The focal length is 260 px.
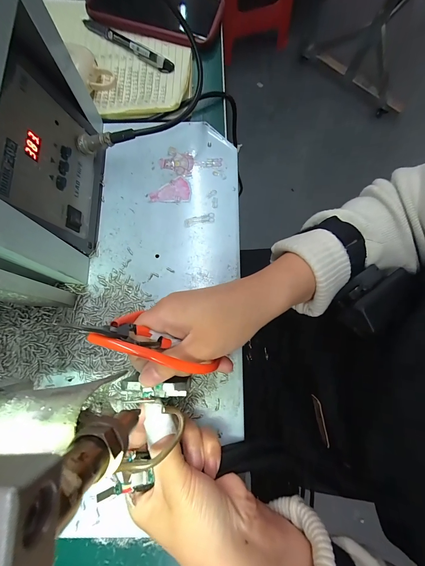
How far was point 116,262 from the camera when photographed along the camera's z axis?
0.26m

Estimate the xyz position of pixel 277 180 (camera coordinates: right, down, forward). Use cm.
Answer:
(42.3, -67.3, 168.1)

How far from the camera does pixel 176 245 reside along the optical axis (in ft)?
0.85

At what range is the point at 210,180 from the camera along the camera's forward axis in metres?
0.27

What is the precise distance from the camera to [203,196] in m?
0.27

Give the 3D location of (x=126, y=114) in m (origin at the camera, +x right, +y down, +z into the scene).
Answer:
(-0.099, -0.195, 0.297)

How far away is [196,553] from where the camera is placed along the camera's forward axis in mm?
148

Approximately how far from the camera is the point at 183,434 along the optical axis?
0.609 feet

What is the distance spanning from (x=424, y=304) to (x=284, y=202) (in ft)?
5.88

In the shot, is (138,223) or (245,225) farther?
(245,225)

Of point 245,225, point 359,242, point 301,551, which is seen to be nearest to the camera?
point 301,551

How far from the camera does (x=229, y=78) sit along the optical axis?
1.23 m

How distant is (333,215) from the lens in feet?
0.77

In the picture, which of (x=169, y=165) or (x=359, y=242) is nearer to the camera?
(x=359, y=242)

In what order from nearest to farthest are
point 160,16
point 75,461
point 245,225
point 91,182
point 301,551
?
point 75,461 → point 301,551 → point 91,182 → point 160,16 → point 245,225

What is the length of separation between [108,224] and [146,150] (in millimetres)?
93

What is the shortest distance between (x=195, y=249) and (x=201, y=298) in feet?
0.28

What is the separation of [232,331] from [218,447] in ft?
0.28

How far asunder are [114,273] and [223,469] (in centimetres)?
19.0

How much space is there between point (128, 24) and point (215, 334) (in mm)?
402

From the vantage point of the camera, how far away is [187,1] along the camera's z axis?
0.34 meters

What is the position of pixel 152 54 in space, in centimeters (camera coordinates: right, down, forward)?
(-7.3, -27.7, 31.1)

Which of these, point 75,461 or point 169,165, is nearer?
point 75,461
